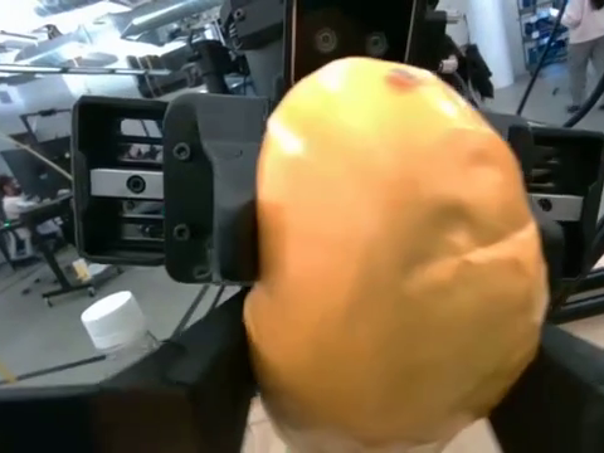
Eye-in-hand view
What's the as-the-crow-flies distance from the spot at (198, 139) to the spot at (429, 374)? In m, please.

about 0.094 m

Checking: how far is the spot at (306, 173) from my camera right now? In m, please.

about 0.061 m

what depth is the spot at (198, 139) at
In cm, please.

about 12.4 cm

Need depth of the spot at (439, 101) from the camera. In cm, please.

about 6.0 cm

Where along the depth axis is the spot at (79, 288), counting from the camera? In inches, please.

about 155.5 in

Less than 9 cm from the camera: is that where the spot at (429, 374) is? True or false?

true

